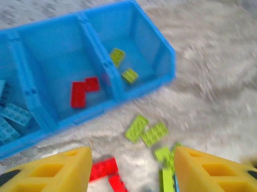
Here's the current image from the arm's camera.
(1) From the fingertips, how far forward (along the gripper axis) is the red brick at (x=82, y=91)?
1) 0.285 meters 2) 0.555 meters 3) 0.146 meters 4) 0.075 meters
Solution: 1
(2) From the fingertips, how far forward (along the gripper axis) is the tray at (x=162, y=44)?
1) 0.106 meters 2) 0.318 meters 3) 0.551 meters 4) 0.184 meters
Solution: 2
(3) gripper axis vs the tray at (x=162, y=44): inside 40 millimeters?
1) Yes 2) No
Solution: 2
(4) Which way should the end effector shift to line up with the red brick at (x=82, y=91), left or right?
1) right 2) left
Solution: 2
